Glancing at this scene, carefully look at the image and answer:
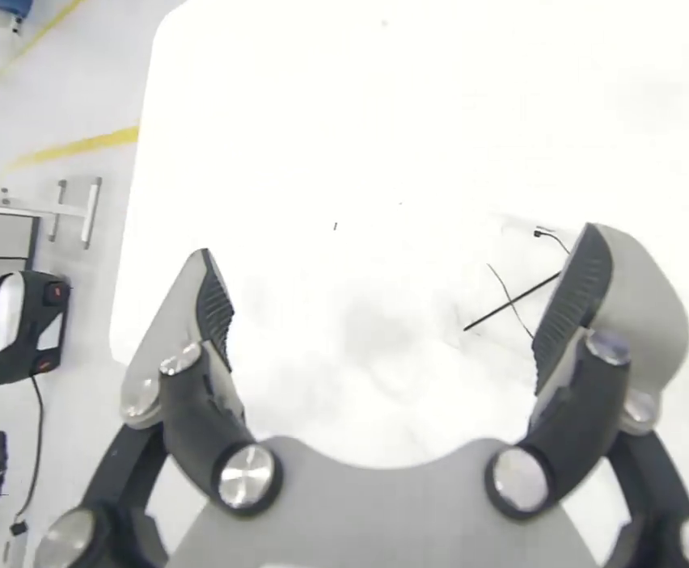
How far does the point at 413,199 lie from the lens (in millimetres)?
299

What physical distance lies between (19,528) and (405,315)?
12.238 feet

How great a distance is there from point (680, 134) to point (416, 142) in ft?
0.600

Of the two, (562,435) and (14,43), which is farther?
(14,43)

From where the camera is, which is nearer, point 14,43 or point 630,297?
point 630,297

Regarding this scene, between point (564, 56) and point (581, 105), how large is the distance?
4.0 cm

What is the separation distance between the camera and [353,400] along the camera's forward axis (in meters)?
0.344

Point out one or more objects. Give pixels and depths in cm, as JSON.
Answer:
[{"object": "strips", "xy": [488, 315], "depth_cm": 25.9}]

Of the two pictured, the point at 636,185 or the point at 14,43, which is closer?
the point at 636,185

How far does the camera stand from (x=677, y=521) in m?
0.063

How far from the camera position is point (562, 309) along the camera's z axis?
8.7 cm

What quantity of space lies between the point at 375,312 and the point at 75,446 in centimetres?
283.4

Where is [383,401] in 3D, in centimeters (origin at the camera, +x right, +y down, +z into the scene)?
(3.6, 9.5, 32.3)

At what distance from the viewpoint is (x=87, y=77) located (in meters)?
2.812

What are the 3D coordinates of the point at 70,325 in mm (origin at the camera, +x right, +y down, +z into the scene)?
(-1757, 225, 2693)

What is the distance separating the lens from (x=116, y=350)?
64.2 cm

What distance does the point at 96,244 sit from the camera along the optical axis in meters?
2.521

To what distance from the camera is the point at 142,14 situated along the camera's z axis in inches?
90.39
